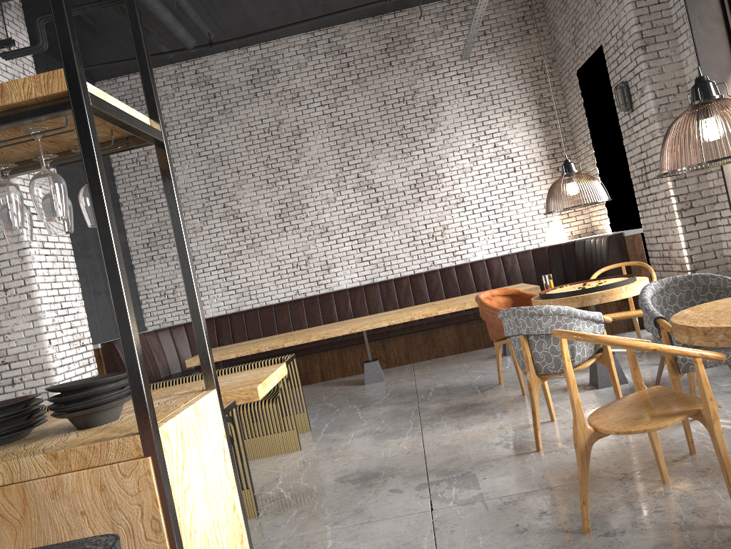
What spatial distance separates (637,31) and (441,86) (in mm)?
3925

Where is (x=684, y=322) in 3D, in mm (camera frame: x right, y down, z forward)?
(1449, 277, 2870)

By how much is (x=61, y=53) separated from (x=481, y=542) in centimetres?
260

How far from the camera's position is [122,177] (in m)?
9.62

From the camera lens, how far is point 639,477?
3257mm

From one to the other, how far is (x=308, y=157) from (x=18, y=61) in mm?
4044

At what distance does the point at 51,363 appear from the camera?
6.01m

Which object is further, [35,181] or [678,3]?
[678,3]

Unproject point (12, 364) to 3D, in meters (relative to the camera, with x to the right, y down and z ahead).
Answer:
(-3.36, 0.98, 6.02)

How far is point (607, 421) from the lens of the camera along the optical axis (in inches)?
111

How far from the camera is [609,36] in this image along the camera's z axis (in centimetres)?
626

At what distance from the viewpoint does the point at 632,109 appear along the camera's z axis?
612cm

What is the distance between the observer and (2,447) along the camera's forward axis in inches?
77.0

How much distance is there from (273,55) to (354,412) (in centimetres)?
579

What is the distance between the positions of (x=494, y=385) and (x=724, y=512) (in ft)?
11.0

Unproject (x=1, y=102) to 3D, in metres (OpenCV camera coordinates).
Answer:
(-0.97, -0.42, 1.69)

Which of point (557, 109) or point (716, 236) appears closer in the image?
point (716, 236)

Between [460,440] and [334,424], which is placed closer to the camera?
[460,440]

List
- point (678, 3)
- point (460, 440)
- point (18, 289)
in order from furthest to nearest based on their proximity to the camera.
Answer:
point (18, 289), point (678, 3), point (460, 440)

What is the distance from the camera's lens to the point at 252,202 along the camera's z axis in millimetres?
9512

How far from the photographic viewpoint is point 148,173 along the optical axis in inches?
378

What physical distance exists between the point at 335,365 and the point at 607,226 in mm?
4111

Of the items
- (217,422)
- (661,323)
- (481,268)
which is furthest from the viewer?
(481,268)
